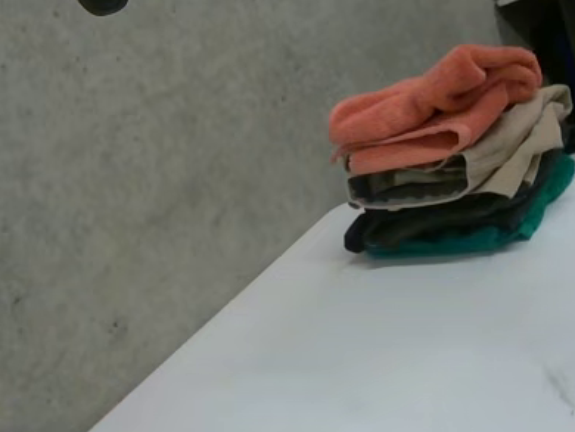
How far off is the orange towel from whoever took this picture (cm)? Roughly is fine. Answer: The orange towel sits about 59 cm away.
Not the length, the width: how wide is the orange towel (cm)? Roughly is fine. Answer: Around 9 cm across.
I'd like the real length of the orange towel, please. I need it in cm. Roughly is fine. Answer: around 25 cm
